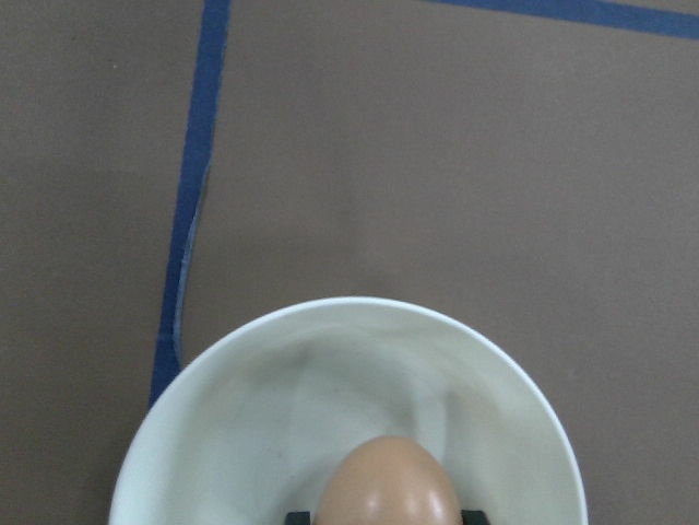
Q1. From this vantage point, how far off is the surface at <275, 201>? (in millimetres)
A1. 178 mm.

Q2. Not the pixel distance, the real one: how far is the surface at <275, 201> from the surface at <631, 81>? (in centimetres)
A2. 14.2 cm.

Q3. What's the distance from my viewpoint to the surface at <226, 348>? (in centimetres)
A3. 13.4 cm.

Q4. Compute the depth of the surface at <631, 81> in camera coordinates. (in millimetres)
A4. 193 mm.

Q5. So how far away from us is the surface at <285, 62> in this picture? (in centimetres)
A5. 18.3 cm.

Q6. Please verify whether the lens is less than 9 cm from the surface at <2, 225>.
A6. No.

